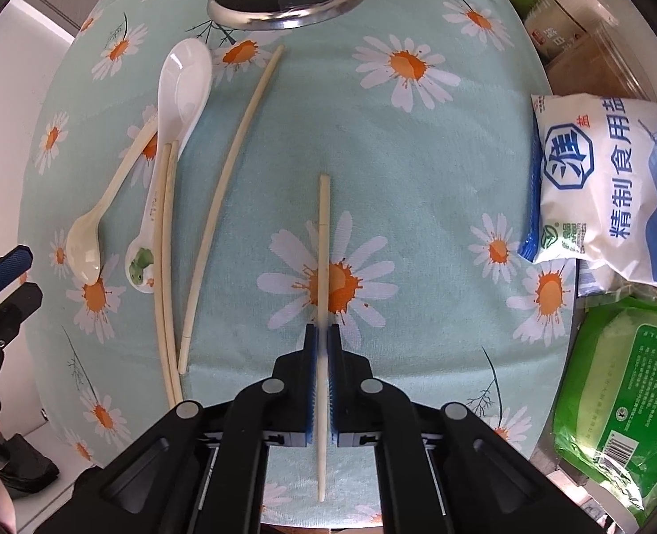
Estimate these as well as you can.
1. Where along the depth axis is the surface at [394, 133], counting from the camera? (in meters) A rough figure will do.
0.12 m.
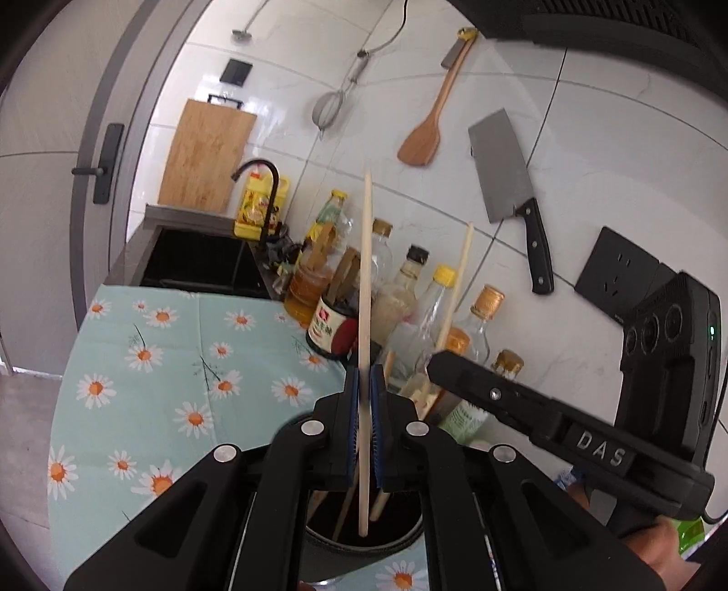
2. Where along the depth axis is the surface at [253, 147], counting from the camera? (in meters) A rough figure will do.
0.80 m.
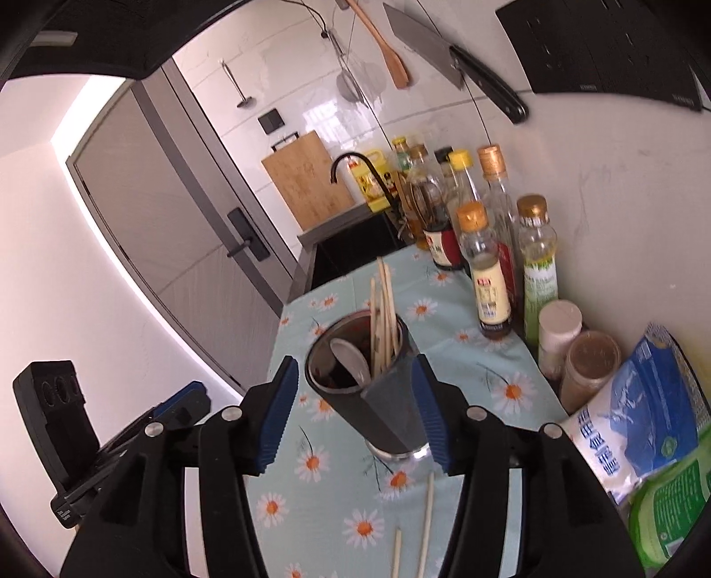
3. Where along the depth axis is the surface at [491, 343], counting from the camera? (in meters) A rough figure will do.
0.36 m.
